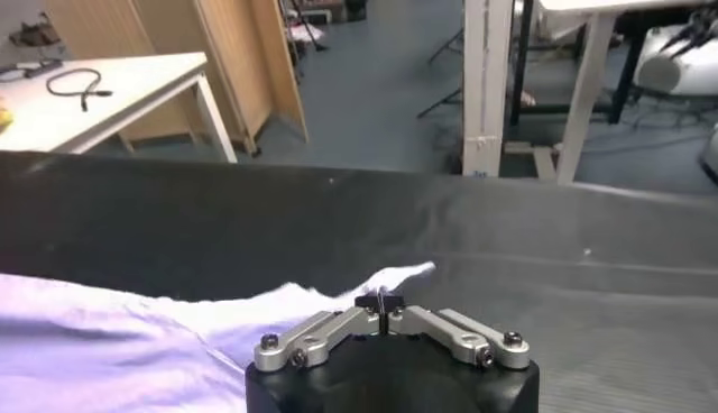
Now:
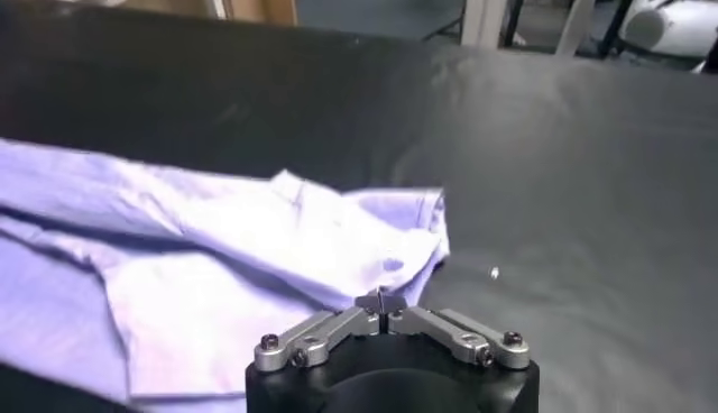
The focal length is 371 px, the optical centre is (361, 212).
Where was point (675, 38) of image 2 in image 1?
[696, 80]
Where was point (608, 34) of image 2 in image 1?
[622, 85]
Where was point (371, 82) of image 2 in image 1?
[349, 244]
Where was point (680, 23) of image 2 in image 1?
[698, 64]
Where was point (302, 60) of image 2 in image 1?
[270, 213]
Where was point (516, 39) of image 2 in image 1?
[525, 98]
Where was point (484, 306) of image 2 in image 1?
out of view
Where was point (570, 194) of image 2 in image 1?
out of view
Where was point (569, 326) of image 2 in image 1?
out of view
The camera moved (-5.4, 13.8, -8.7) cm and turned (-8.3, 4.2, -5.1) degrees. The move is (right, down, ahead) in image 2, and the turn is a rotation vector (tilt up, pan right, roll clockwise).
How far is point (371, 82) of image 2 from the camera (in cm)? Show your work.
In image 1: (349, 244)
Lens distortion: small
Corrected for the turn = (349, 244) rotated by (8.3, -4.2, 5.1) degrees = (321, 188)
Parallax in y = 188 - 82 = 106 px
Pixels from centre = 188 - 212 = -24 px
Depth = (focal length * move down - pixels from centre * move ahead) / parallax = (371 * 13.8 - (-24) * (-8.7)) / 106 = (5119.8 - 208.8) / 106 = 4911 / 106 = 46.3 cm
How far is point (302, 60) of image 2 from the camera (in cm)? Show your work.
In image 1: (270, 213)
Lens distortion: small
Corrected for the turn = (270, 213) rotated by (8.3, -4.2, 5.1) degrees = (242, 149)
Parallax in y = 149 - 60 = 89 px
Pixels from centre = 149 - 212 = -63 px
Depth = (focal length * move down - pixels from centre * move ahead) / parallax = (371 * 13.8 - (-63) * (-8.7)) / 89 = (5119.8 - 548.1) / 89 = 4571.7 / 89 = 51.4 cm
